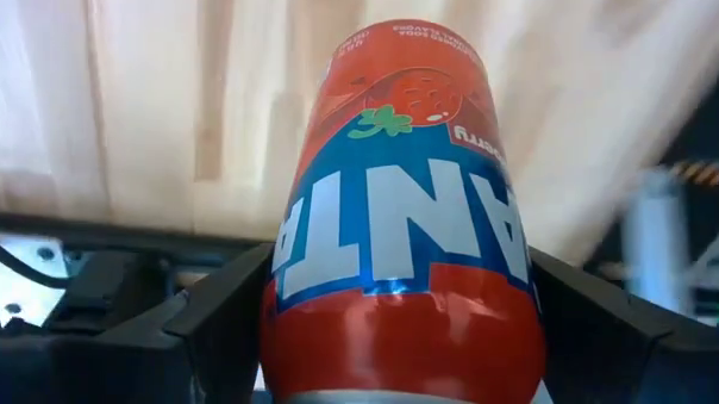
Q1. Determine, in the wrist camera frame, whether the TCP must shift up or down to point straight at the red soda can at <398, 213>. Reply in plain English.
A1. Up, in the camera frame.

